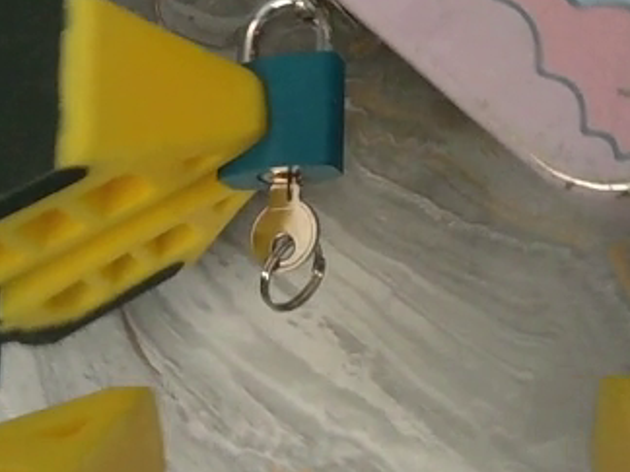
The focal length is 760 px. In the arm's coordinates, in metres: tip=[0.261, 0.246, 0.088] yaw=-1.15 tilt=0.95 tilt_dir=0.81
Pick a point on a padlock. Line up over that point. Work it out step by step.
Padlock: at (302, 82)
Going straight down, the gripper lands at: (544, 433)
Gap right in the image ~ -0.029 m
Gap up in the image ~ 0.065 m
Image right, in the arm's axes = (cos(yaw), sin(yaw)) = (cos(-1.15), sin(-1.15)) = (0.408, -0.913)
Image up, in the arm's axes = (-sin(yaw), cos(yaw)) = (0.913, 0.408)
Move = gap right * image right + gap up * image up = -0.029 * (0.408, -0.913) + 0.065 * (0.913, 0.408) = (0.048, 0.053) m
Target = tip + move = (0.261, 0.246) + (0.048, 0.053) = (0.309, 0.299) m
Length of the move = sqrt(0.048**2 + 0.053**2) = 0.072 m
Lined up already (within 0.02 m)? 0.072 >= 0.02, so no
